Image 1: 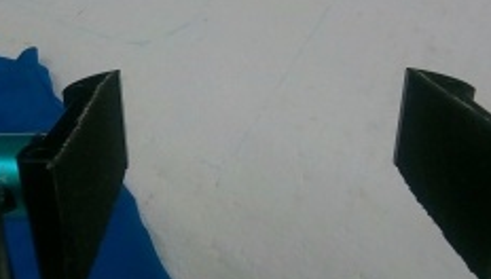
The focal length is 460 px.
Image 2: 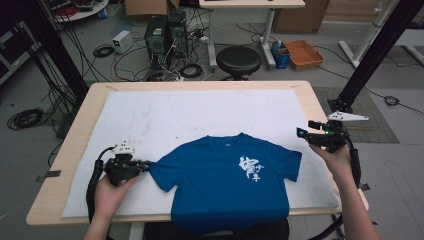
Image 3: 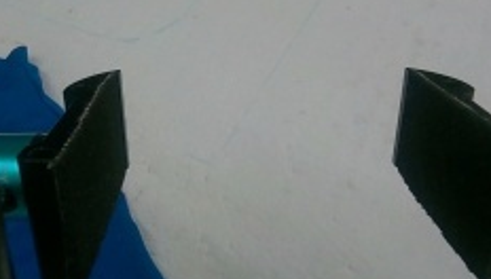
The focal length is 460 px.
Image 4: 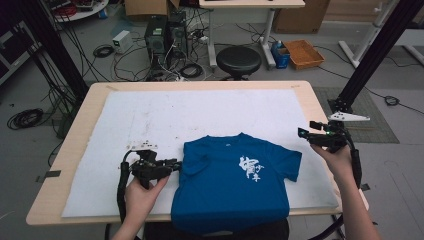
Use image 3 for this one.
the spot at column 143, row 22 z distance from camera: 27.5 centimetres
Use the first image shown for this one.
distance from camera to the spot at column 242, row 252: 18.4 centimetres
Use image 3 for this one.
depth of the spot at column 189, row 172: 20.7 centimetres
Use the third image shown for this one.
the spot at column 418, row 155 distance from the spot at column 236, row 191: 10.9 centimetres
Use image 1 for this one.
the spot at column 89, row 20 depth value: 28.4 centimetres
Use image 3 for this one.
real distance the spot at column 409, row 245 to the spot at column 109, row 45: 19.1 centimetres
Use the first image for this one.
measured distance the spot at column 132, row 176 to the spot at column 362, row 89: 11.8 centimetres
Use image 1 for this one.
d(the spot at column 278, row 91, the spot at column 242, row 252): 8.6 centimetres
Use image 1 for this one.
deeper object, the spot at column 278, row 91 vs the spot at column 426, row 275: The spot at column 278, row 91
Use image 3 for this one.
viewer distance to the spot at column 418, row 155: 9.9 centimetres
